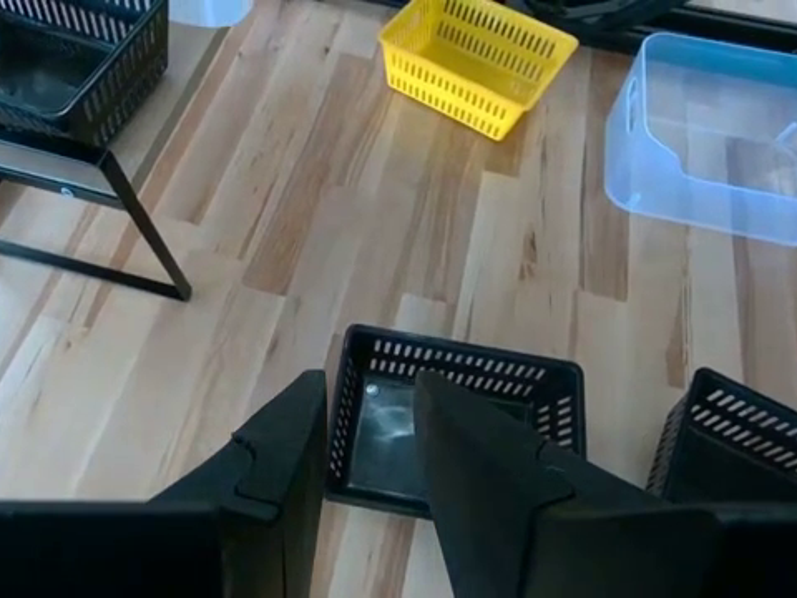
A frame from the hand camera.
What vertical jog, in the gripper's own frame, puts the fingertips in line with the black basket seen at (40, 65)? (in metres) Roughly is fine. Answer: 0.08 metres up
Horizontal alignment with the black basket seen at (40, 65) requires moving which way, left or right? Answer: left
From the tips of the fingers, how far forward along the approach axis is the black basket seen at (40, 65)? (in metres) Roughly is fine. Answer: 0.26 metres
